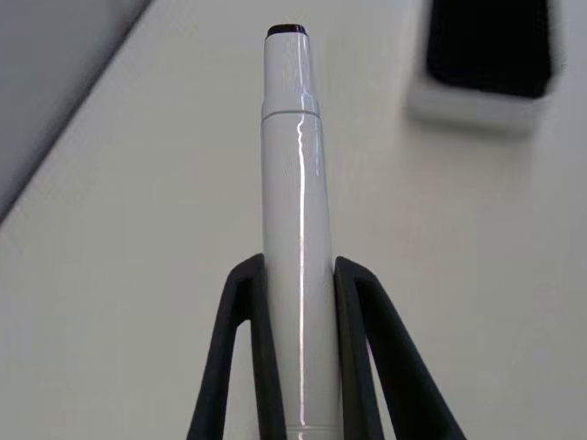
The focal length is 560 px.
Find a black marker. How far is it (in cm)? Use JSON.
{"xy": [297, 241], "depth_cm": 12.9}
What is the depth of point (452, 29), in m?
0.24
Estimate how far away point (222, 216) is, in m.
0.24
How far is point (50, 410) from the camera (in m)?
0.20
